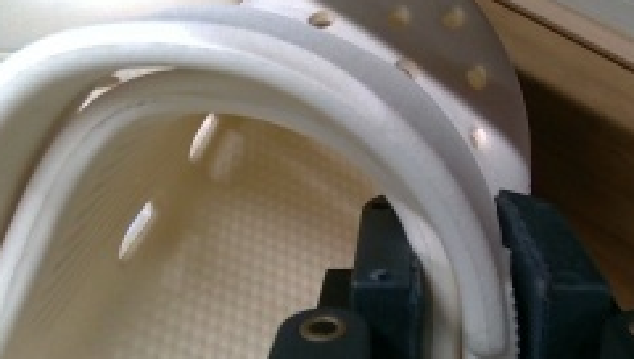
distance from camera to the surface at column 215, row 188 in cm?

18.2 centimeters

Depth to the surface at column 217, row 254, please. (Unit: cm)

17.8 centimeters

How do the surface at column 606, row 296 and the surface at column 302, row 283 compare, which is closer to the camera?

The surface at column 606, row 296

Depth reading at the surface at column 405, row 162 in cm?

7.9 centimeters

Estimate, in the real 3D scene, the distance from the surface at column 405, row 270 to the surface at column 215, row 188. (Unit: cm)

11.3 centimeters

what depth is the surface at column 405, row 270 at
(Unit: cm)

7.8 centimeters

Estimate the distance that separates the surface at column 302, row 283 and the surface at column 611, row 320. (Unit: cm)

11.7 centimeters

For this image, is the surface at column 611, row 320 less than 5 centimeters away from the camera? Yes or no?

No

